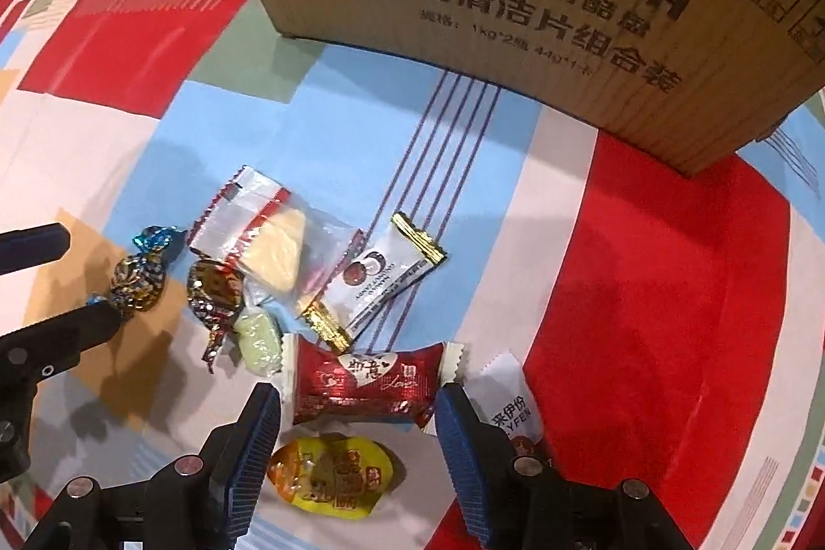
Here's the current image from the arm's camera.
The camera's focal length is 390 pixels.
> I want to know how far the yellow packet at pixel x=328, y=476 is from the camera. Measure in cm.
Measured from the camera, the yellow packet at pixel x=328, y=476 is 13.1 cm away.
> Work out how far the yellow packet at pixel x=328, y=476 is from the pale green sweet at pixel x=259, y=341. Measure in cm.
The real-world distance between the yellow packet at pixel x=328, y=476 and the pale green sweet at pixel x=259, y=341 is approximately 5.9 cm.
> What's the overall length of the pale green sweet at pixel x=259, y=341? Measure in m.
At its longest, the pale green sweet at pixel x=259, y=341 measures roughly 0.027 m.
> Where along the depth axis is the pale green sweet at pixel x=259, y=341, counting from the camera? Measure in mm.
The range from the camera to the pale green sweet at pixel x=259, y=341 is 148 mm.
